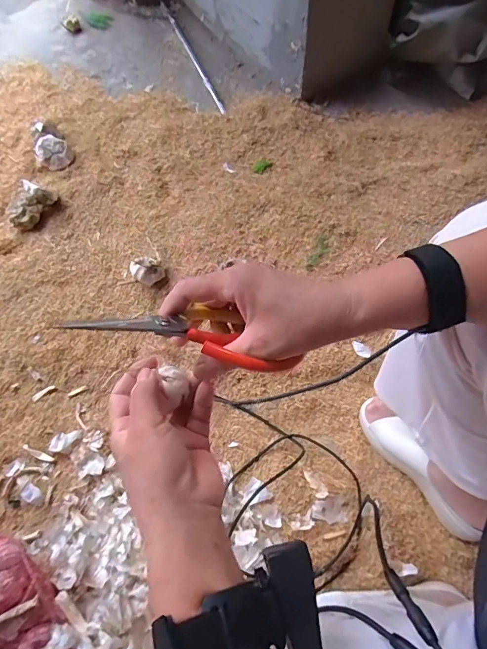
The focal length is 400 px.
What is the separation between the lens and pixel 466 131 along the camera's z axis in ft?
3.12

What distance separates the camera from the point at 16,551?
0.58 metres

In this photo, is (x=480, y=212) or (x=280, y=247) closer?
(x=480, y=212)

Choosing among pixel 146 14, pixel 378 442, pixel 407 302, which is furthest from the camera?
pixel 146 14

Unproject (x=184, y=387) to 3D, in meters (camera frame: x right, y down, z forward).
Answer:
(-0.048, 0.052, 0.324)

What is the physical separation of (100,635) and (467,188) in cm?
105.9

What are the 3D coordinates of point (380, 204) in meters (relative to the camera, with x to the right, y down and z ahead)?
(0.299, -0.262, 0.864)

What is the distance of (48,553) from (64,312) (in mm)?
425

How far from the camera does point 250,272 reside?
0.29 m

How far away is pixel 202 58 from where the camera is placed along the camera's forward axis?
1082mm

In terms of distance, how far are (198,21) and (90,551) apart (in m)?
1.31

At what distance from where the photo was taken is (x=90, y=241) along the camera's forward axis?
2.822ft

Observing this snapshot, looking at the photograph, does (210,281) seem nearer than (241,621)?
No

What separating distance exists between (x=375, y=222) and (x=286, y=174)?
0.23 metres

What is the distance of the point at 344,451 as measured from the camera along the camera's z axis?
0.69 m

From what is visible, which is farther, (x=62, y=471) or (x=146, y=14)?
(x=146, y=14)

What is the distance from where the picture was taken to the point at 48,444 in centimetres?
69.5

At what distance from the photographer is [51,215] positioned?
2.879 ft

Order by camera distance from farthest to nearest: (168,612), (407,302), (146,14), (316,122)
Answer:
(146,14)
(316,122)
(407,302)
(168,612)

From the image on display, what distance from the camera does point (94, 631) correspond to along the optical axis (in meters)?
0.56

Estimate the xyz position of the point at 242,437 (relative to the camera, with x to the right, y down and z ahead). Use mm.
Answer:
(-2, 196, 687)

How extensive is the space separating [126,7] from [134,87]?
0.29m

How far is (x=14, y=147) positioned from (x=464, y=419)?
107.3 centimetres
